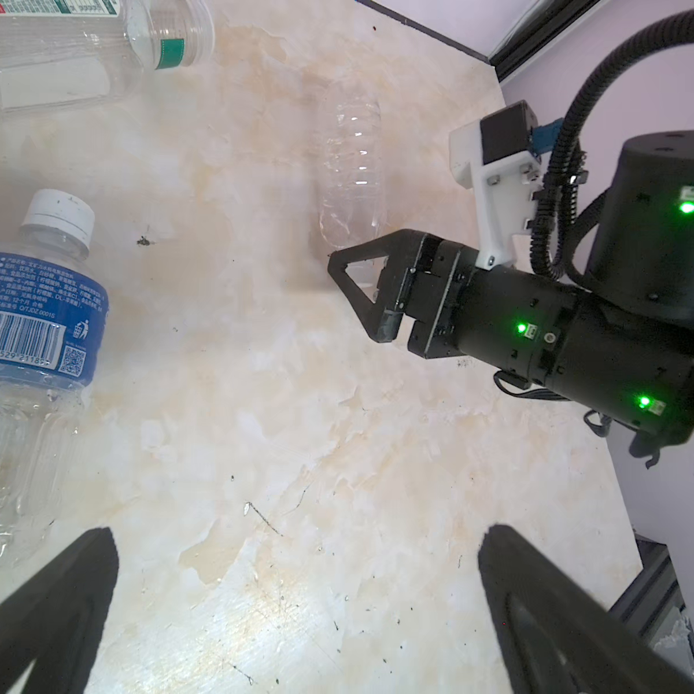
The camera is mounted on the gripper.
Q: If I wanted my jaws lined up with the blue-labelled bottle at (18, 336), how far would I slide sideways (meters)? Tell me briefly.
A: Probably 0.114 m to the left.
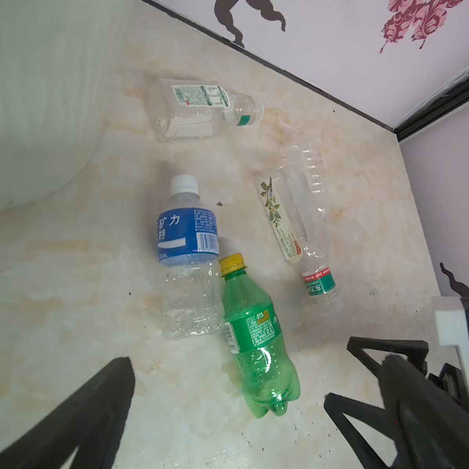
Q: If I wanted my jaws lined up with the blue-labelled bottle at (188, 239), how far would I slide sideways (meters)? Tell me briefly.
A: Probably 0.062 m to the left.
